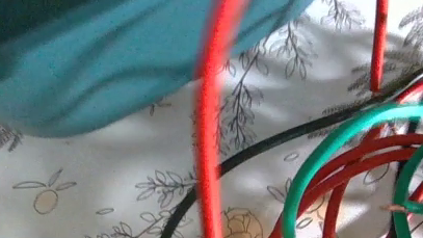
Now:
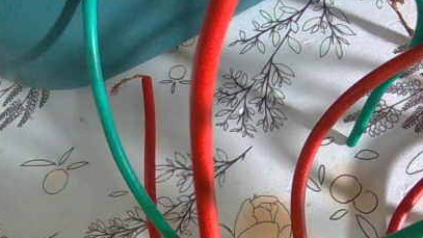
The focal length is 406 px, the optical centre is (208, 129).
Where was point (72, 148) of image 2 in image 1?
[60, 169]
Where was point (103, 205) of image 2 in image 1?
[91, 222]
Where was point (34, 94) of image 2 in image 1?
hidden
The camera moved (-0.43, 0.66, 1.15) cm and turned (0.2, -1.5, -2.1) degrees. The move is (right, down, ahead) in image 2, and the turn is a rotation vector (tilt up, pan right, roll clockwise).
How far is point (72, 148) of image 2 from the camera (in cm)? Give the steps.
Same point in image 1: (60, 169)
Lens distortion: small
Without the rotation = (60, 169) rotated by (-0.2, 1.5, 2.1) degrees = (71, 165)
Shift in y = 165 - 148 = 17 px
Pixels from centre = 165 - 129 = 36 px
Depth = (focal length * move down - pixels from centre * move ahead) / shift = (406 * 0.66 - 36 * 1.15) / 17 = (267.96 - 41.4) / 17 = 226.56 / 17 = 13.3 cm
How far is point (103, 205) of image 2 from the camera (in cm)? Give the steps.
Same point in image 1: (91, 222)
Lens distortion: small
Without the rotation = (91, 222) rotated by (-0.2, 1.5, 2.1) degrees = (99, 219)
Shift in y = 219 - 205 = 14 px
Pixels from centre = 219 - 129 = 90 px
Depth = (focal length * move down - pixels from centre * move ahead) / shift = (406 * 0.66 - 90 * 1.15) / 14 = (267.96 - 103.5) / 14 = 164.46 / 14 = 11.7 cm
